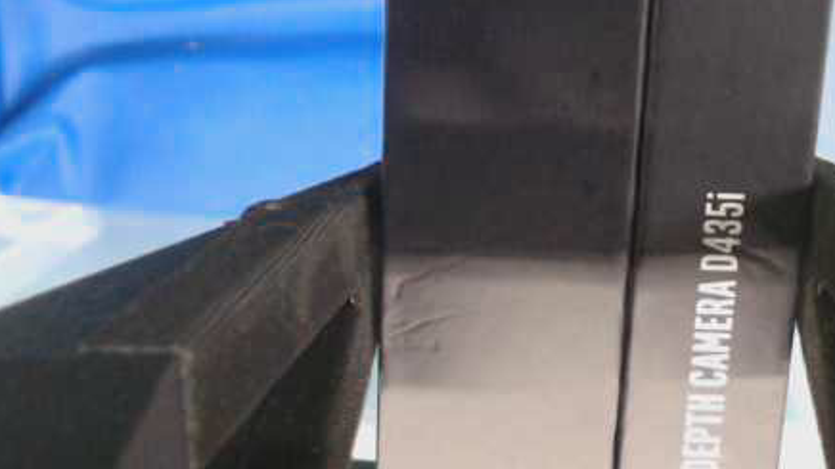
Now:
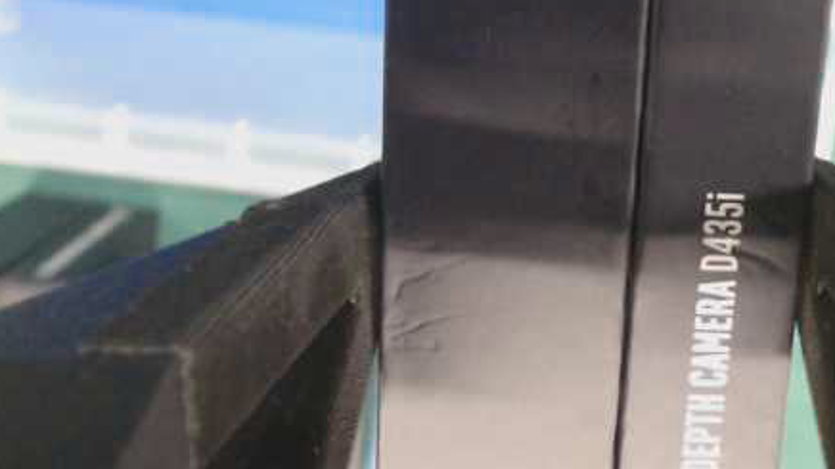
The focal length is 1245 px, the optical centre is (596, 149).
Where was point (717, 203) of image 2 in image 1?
moved
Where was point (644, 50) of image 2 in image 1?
moved
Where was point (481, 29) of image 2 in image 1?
moved
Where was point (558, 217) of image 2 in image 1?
moved
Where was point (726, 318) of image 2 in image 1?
moved
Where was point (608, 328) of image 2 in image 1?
moved
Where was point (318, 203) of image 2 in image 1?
on the gripper
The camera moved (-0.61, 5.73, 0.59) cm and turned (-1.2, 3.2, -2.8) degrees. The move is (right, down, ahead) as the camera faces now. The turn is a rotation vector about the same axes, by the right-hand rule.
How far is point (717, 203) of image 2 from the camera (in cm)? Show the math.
Match in image 1: it moved, so can't triangulate
Depth by eye ~ 14.7 cm
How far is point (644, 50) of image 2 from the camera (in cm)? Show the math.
Match in image 1: it moved, so can't triangulate
Depth by eye ~ 14.0 cm
